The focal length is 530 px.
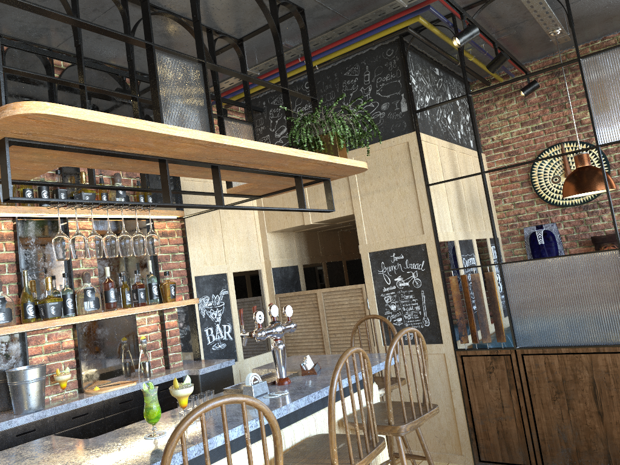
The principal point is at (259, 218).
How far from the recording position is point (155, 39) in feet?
12.4

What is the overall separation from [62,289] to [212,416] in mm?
1579

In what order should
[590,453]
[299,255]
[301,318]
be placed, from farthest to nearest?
[299,255], [301,318], [590,453]

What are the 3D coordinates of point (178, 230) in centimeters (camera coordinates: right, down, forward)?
(-66, 10, 437)

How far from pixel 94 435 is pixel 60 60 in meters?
2.40

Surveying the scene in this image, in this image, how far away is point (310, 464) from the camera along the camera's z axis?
220 centimetres

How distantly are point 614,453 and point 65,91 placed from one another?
4.34 metres

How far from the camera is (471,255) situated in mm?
4686

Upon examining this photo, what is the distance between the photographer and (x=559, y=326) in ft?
11.7

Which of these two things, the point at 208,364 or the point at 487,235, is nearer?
the point at 208,364

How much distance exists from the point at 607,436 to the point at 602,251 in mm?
1169

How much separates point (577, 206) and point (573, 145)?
581 mm

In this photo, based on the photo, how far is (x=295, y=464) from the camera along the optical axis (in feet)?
7.24

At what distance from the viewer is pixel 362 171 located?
3.44 meters

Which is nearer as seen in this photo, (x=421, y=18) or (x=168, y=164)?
(x=168, y=164)

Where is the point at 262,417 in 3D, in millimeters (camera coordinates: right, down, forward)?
(11, 628, 1686)

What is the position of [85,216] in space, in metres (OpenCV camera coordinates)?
(-1.20, -0.02, 3.67)

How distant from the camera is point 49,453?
206 cm

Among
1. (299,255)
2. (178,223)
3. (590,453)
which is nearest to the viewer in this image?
(590,453)

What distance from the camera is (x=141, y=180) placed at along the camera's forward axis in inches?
121

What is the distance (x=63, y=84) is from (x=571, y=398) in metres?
3.67

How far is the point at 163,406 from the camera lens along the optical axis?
11.9ft

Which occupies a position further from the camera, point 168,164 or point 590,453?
point 590,453
